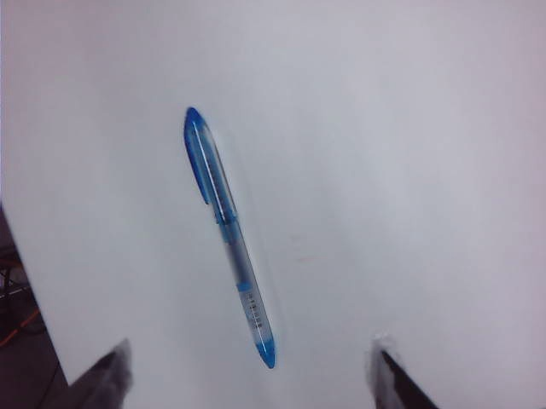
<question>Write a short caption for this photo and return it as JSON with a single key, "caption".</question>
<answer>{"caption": "A blue capped pen lying on a plain white surface"}</answer>
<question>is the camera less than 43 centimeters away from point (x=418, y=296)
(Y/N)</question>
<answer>Y</answer>
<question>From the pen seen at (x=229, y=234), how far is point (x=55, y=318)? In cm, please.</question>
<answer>It comes to 12.1 centimeters.</answer>
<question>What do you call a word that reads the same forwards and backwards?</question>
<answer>A palindrome</answer>
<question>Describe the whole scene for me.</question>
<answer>A capped pen with a blue cap and a partly clear barrel lies diagonally on a plain, pale surface. Two dark, blurry gripper tips show along the bottom edge. Past the surface's edge at the lower left is a dark area with what look like some cables.</answer>
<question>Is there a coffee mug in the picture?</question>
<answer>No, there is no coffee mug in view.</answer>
